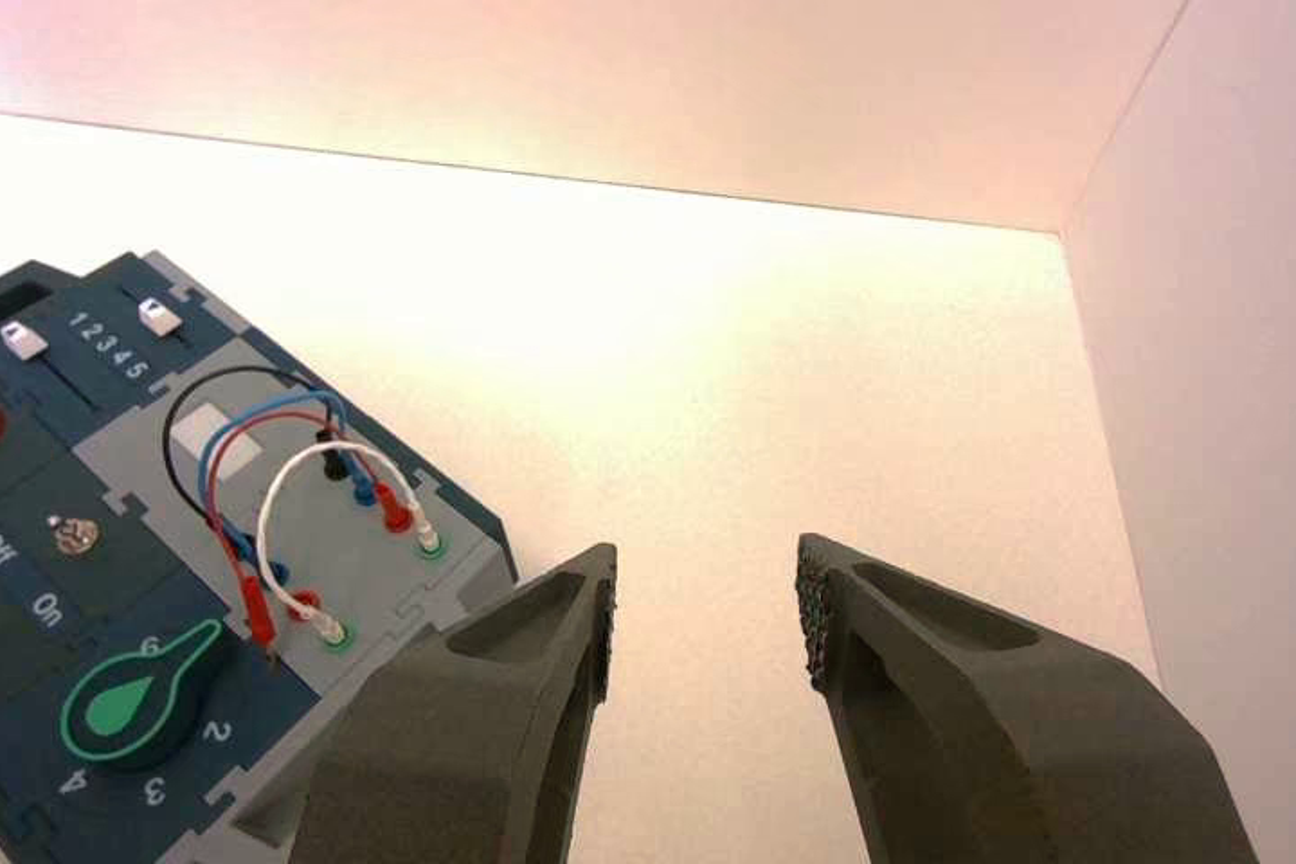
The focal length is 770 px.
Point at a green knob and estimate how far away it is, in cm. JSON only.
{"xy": [137, 701], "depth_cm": 29.9}
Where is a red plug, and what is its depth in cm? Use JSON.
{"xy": [396, 513], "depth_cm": 36.5}
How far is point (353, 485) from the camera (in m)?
0.38
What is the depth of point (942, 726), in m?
0.08
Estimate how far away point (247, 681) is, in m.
0.33
